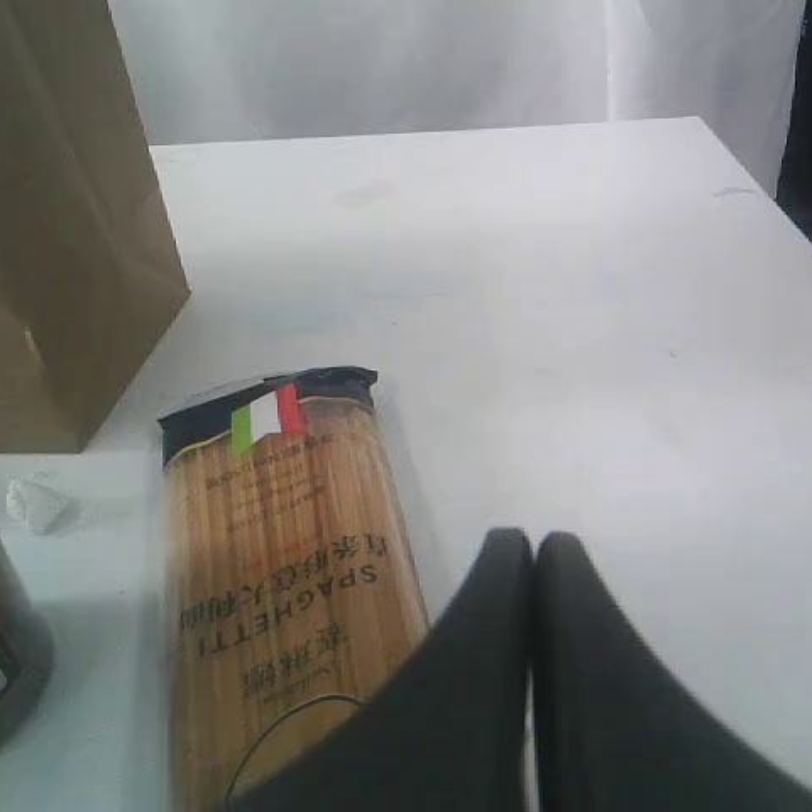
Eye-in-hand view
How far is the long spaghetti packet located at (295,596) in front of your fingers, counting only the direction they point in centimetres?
13.7
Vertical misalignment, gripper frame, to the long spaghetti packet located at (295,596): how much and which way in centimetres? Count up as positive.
-9.8
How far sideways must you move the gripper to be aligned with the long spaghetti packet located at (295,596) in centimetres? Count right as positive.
-7.8
